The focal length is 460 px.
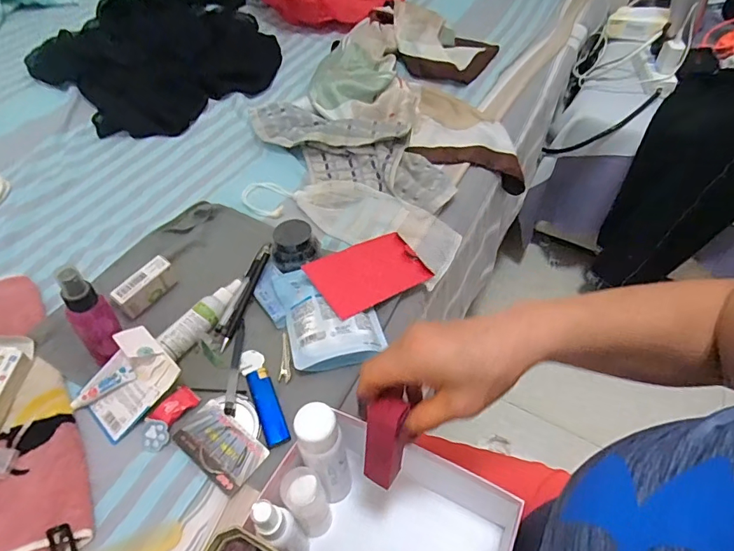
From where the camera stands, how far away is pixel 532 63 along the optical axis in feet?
3.224

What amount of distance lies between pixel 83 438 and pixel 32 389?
8.5 centimetres

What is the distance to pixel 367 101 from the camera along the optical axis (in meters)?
0.841

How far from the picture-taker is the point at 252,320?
1.809 feet

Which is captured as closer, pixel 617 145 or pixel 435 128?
pixel 435 128

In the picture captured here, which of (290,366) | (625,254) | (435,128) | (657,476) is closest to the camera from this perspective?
(657,476)

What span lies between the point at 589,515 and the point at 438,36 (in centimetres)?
93.5

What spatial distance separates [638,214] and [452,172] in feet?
1.822

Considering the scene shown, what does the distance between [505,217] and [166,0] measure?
0.898 m

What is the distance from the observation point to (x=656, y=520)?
8.76 inches

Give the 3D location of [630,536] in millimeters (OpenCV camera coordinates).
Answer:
(130, 128, 227)

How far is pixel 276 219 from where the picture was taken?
66.3cm

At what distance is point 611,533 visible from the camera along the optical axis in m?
0.235

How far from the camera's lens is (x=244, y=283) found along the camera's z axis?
0.574m

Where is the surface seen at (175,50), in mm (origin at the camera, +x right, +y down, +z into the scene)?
(-384, -450, 924)

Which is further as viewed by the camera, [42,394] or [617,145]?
[617,145]

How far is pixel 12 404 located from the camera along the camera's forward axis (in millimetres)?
457

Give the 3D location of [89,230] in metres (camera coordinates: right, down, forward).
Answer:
(-0.392, -0.063, 0.651)

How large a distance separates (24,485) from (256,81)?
0.815 m

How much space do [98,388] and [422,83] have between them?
2.423 feet

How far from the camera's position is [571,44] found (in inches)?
43.82

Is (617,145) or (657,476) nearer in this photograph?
(657,476)

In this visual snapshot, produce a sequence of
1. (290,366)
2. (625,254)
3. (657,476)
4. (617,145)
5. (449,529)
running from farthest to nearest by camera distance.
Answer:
(625,254), (617,145), (290,366), (449,529), (657,476)
